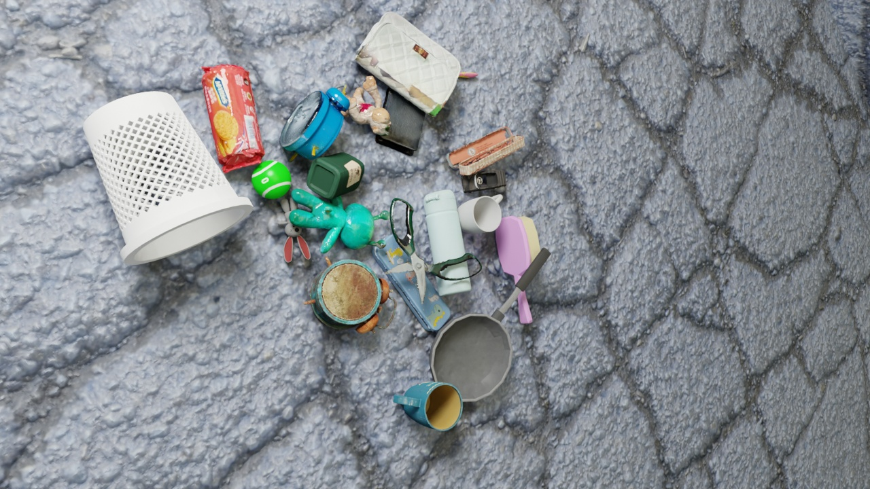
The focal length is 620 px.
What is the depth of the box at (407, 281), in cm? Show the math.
Edge pixels: (383, 241), (443, 325)
True span ≈ 20.0 cm
Apparent span = √((443 − 383)² + (325 − 241)²) = 103 px
Distance = focal length × true span / apparent span = 620 × 20.0 / 103 = 120.4 cm
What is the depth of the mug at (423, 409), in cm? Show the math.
Edge pixels: (393, 402), (462, 402)
True span ≈ 12.7 cm
Apparent span = 462 − 393 = 69 px
Distance = focal length × true span / apparent span = 620 × 12.7 / 69 = 114.1 cm
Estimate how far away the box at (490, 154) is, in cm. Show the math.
Edge pixels: (452, 168), (520, 135)
True span ≈ 16.0 cm
Apparent span = √((520 − 452)² + (168 − 135)²) = 76 px
Distance = focal length × true span / apparent span = 620 × 16.0 / 76 = 130.5 cm
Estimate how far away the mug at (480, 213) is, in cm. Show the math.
Edge pixels: (458, 213), (501, 213)
True span ≈ 8.8 cm
Apparent span = 501 − 458 = 43 px
Distance = focal length × true span / apparent span = 620 × 8.8 / 43 = 126.9 cm
